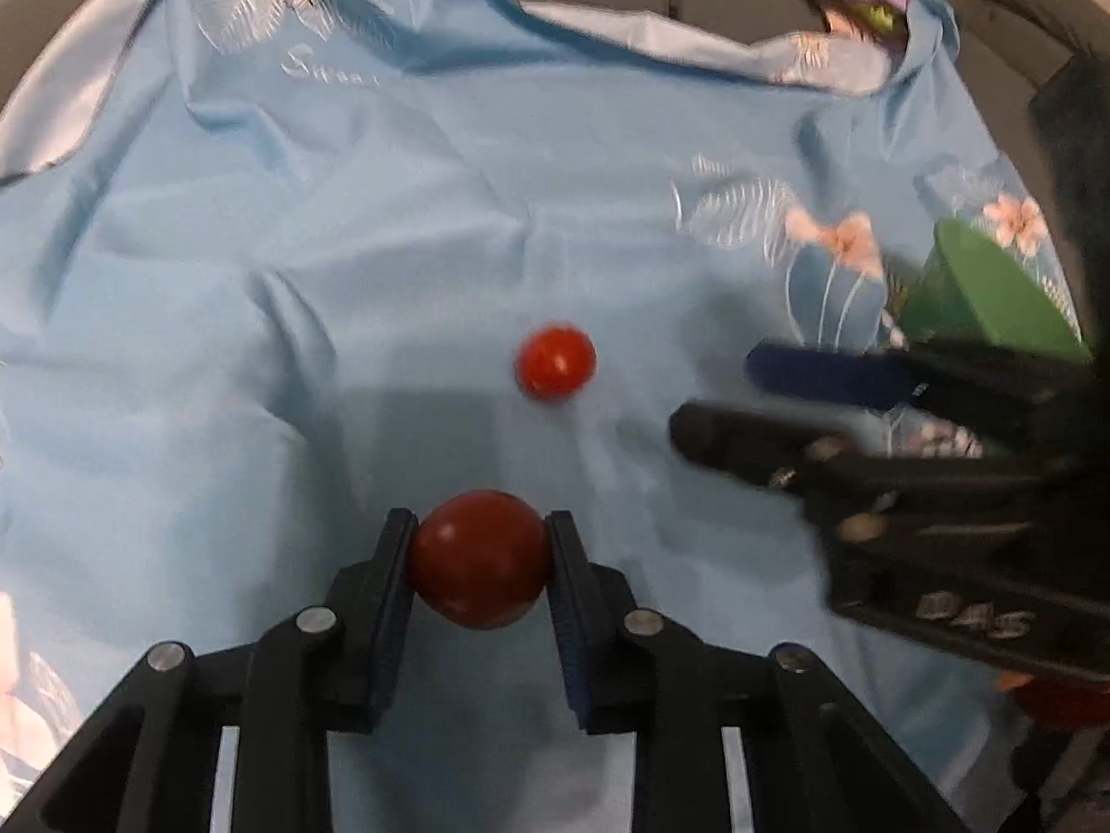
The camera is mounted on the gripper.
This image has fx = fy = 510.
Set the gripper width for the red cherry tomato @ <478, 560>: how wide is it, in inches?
Measured across, the red cherry tomato @ <478, 560> comes to 1.1 inches.

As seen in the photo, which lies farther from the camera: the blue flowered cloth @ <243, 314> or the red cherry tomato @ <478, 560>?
Checking the blue flowered cloth @ <243, 314> against the red cherry tomato @ <478, 560>, the farther from the camera turns out to be the blue flowered cloth.

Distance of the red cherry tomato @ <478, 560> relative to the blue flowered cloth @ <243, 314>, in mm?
The segment joining the blue flowered cloth @ <243, 314> and the red cherry tomato @ <478, 560> has a length of 116 millimetres.

